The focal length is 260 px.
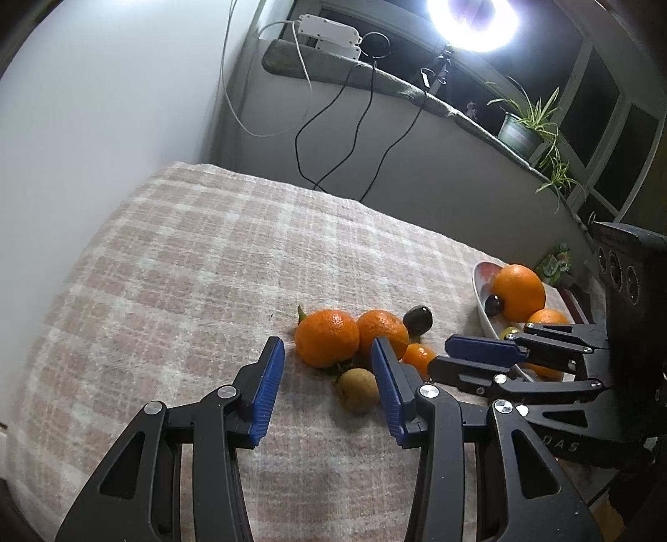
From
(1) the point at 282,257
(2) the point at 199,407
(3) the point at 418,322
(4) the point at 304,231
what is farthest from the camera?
(4) the point at 304,231

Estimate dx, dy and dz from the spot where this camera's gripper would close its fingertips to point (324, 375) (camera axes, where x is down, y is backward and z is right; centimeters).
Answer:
(2.6, -2.1, -0.3)

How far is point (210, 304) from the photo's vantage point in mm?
157

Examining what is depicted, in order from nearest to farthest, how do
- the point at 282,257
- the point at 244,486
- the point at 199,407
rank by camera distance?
the point at 199,407
the point at 244,486
the point at 282,257

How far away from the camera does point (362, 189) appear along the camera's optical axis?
0.598 m

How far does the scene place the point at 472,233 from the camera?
2.292 ft

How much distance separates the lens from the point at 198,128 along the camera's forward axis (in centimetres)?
34.4

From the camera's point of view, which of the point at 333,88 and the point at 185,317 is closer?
the point at 185,317

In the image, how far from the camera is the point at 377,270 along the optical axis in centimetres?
24.3

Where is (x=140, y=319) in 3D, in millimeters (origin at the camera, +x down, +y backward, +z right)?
(27, -128, -119)

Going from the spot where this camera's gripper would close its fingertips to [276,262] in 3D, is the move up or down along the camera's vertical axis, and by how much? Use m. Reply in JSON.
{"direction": "up", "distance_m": 0.047}

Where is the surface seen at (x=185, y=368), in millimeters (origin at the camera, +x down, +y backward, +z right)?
(52, -122, -81)

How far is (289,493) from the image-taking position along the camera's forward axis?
9.4 cm

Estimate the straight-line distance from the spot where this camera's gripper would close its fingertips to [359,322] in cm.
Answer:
3.9

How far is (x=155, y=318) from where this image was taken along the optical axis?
134mm

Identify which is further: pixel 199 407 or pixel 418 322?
pixel 418 322

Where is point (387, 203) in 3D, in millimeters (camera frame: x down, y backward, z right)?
(-189, -631, 149)

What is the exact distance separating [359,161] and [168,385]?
0.556 metres

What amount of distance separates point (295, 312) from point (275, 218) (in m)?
0.108

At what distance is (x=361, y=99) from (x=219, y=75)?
0.283 metres

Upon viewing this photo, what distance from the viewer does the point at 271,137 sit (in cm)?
49.0

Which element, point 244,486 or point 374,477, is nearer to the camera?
point 244,486

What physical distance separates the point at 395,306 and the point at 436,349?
0.171 ft

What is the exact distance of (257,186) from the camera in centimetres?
27.2

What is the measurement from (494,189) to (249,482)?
790 mm

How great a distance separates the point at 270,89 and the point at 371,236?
1.331 feet

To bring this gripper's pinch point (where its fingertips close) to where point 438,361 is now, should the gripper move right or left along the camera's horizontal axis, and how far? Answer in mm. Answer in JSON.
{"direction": "right", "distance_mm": 67}
